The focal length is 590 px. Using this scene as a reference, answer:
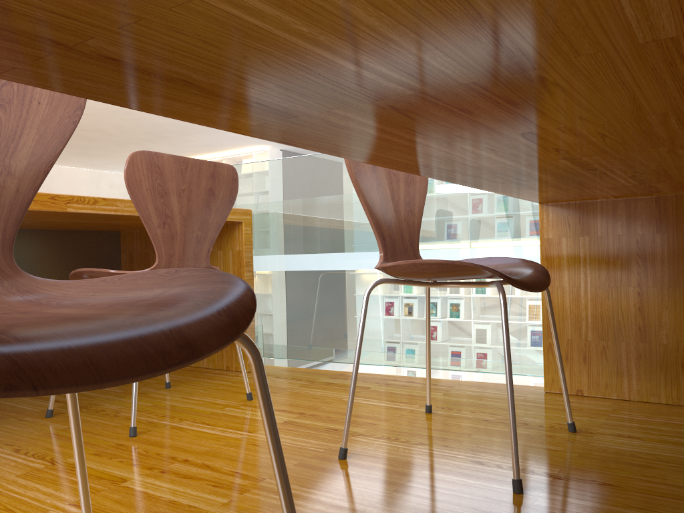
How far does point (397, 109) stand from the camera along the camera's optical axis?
0.59 metres

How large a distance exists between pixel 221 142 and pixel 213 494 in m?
8.91

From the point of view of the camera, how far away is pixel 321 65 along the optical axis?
455 millimetres

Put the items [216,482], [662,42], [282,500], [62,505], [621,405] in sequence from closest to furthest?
[662,42] < [282,500] < [62,505] < [216,482] < [621,405]

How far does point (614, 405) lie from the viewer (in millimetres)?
1579

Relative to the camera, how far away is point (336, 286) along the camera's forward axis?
2145mm

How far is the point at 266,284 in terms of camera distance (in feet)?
7.54

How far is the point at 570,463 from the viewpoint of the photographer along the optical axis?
1.15 metres

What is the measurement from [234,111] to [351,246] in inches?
60.6

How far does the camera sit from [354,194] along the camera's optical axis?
6.91 ft

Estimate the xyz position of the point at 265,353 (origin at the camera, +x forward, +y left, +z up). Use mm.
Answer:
(2302, 297, -378)

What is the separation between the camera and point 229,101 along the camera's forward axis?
0.55m

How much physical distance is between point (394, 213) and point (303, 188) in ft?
2.93

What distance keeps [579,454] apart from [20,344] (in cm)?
114

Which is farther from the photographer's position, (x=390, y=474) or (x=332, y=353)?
(x=332, y=353)

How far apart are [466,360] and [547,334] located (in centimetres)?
29

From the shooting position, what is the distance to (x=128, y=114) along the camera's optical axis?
7980 millimetres

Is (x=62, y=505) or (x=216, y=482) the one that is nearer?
(x=62, y=505)

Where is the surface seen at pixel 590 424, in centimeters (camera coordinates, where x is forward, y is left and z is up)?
(141, -59, -40)

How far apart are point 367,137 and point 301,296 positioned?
1.53m

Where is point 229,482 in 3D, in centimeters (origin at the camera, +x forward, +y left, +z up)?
(110, 21, -42)

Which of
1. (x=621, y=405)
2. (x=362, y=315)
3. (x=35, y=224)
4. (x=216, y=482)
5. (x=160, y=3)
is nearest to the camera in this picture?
(x=160, y=3)
